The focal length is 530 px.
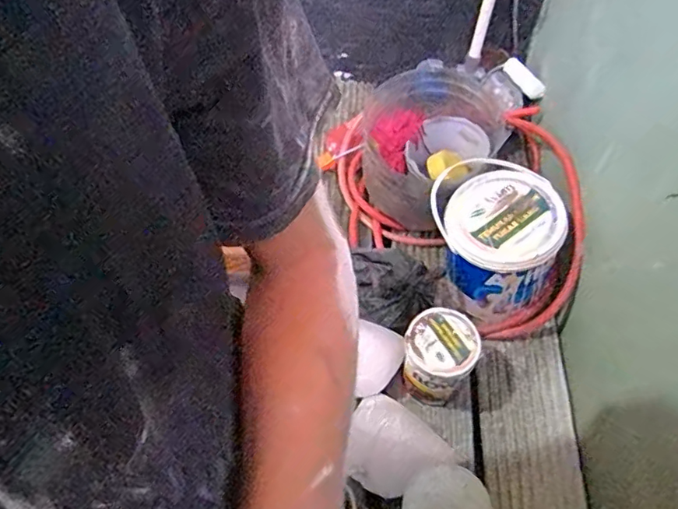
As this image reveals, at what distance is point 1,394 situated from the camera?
0.848 ft

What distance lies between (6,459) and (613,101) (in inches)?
46.95

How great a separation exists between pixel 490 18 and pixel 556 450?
773 millimetres

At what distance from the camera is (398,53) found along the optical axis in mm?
1153

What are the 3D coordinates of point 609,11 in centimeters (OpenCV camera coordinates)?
(47.4, -42.6, 93.4)

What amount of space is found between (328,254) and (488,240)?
521 mm

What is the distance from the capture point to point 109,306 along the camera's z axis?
0.275 m

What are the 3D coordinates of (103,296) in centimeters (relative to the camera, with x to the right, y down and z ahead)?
(-12.1, 2.1, 27.4)

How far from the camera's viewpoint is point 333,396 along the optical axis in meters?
0.293

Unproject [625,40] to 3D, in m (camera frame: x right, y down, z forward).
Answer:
(0.510, -0.382, 0.948)

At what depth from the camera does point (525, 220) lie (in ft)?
2.611

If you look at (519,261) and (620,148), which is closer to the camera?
(519,261)

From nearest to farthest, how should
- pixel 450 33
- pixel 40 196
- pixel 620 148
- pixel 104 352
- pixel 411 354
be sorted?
pixel 40 196, pixel 104 352, pixel 411 354, pixel 450 33, pixel 620 148

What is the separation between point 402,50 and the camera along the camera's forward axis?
1.145 metres

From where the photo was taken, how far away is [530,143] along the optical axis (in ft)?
3.442

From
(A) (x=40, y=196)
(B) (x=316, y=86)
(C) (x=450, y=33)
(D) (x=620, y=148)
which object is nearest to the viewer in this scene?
(A) (x=40, y=196)

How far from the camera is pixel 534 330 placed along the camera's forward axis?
891 millimetres

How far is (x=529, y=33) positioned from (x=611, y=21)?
5.88 inches

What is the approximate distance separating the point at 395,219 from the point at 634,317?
44.4cm

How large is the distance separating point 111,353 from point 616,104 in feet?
3.722

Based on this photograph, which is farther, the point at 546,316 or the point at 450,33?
the point at 450,33

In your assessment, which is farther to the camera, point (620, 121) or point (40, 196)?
point (620, 121)

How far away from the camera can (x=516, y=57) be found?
1059mm
